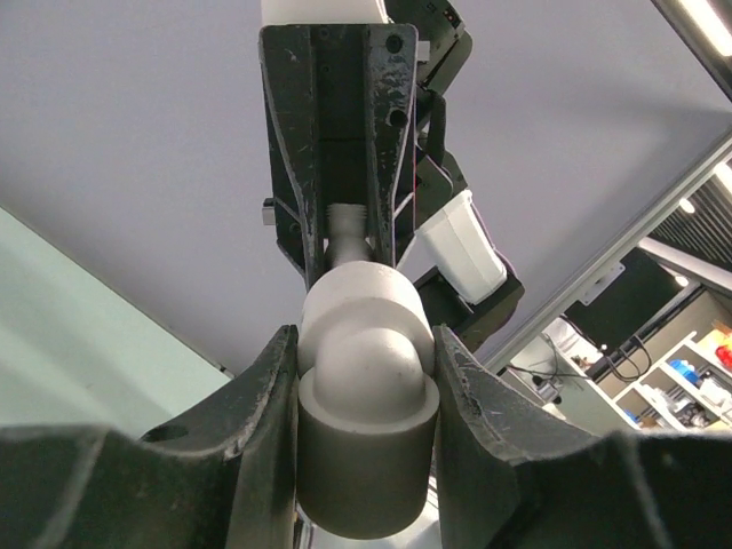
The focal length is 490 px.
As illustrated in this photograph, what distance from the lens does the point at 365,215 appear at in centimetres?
23.7

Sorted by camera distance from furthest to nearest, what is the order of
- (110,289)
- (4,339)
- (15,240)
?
1. (110,289)
2. (15,240)
3. (4,339)

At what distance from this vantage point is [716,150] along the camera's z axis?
0.821 meters

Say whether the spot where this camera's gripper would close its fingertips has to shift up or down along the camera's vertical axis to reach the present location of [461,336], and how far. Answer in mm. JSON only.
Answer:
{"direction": "down", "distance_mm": 50}

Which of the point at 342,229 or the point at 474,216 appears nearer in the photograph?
the point at 342,229

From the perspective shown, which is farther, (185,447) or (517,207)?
(517,207)

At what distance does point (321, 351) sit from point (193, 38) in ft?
2.698

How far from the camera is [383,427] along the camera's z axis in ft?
0.344

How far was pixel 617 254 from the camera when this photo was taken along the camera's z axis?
0.868 meters

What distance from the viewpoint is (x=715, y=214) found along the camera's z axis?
4.168m

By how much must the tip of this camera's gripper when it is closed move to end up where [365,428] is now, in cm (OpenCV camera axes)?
(-0.2, 1.5, -4.5)

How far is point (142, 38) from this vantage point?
2.583ft

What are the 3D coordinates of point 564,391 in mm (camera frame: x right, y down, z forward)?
(450, 266, 1097)

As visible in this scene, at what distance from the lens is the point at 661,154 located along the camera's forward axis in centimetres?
83.5

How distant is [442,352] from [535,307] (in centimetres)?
85.2

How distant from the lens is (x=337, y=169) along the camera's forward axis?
237mm

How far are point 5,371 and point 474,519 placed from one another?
664 mm

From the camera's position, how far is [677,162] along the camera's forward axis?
84.0 centimetres

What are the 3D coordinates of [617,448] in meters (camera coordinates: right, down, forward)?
(0.020, 0.014, 0.038)

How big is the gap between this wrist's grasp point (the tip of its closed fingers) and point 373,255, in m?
0.057

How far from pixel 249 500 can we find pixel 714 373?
535.6cm

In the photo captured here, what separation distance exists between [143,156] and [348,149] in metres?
0.724

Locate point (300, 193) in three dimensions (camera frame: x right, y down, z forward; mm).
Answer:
(-26, -32, 198)

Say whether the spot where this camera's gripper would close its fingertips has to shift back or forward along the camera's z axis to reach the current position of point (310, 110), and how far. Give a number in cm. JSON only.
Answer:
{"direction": "forward", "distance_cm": 6.1}

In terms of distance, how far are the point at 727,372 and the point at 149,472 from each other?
5250mm

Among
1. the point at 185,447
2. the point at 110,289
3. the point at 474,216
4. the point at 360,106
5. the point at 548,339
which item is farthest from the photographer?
the point at 548,339

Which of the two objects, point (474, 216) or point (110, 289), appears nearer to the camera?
point (474, 216)
